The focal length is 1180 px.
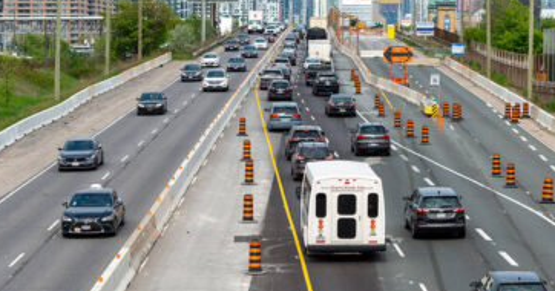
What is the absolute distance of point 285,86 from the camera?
79.8 m

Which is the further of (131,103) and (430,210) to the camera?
(131,103)

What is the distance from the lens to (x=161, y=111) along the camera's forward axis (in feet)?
243

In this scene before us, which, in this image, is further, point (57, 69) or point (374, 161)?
point (57, 69)

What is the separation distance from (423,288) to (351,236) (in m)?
3.80

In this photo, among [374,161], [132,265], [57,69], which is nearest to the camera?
[132,265]

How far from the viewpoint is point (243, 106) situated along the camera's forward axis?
78939 mm

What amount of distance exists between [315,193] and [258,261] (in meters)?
2.47

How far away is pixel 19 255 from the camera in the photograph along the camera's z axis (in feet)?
117

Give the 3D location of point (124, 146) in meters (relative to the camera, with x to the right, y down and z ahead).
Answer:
(-7.65, 0.02, 60.28)

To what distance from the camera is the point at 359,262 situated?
113ft

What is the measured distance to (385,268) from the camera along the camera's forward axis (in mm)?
33504

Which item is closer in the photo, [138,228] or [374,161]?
[138,228]

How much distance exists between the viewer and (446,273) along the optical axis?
32.8 meters

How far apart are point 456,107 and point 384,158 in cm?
1914

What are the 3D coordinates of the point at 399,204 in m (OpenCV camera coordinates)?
(4.55, 2.21, 44.16)

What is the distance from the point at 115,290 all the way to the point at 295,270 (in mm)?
5955

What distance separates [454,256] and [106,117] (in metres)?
41.4

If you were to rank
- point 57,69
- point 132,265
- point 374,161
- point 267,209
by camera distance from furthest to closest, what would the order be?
point 57,69, point 374,161, point 267,209, point 132,265

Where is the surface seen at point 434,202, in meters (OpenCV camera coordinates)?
(5.03, 1.84, 37.77)

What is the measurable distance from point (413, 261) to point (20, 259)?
37.2 ft

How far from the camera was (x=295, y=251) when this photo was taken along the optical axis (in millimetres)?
36173

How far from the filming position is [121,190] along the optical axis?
154ft
